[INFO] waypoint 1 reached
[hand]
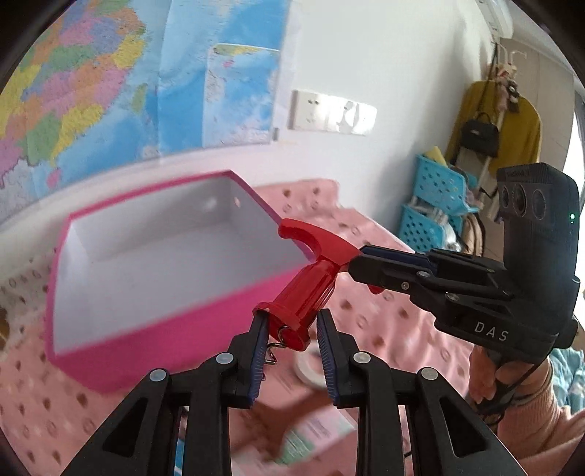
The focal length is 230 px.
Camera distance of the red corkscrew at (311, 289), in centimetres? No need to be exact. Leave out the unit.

12

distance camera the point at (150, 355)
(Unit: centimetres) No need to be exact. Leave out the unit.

16

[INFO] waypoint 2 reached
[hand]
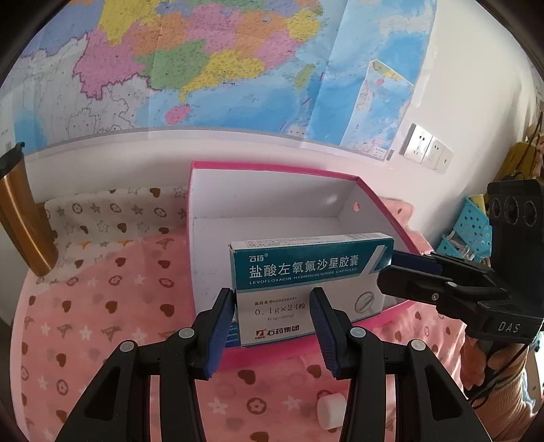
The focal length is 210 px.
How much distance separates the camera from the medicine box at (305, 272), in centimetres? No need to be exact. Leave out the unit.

12

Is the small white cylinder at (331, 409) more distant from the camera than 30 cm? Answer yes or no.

no

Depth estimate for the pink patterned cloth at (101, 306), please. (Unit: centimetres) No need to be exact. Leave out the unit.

19

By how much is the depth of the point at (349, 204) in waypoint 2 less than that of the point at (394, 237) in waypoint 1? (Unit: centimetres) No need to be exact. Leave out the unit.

9

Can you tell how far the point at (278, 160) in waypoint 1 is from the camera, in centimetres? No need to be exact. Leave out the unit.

43

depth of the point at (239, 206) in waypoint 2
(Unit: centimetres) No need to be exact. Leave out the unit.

34

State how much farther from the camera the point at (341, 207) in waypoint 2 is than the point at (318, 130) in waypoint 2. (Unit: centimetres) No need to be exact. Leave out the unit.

10

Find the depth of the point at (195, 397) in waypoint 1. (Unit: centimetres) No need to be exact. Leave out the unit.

5

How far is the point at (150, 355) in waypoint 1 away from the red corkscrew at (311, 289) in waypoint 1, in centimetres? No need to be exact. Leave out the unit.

16

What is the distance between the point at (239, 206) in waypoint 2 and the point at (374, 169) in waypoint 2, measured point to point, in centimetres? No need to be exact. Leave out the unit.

30

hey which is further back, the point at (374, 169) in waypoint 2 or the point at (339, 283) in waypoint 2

point at (374, 169) in waypoint 2

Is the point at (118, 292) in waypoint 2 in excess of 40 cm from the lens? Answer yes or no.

no

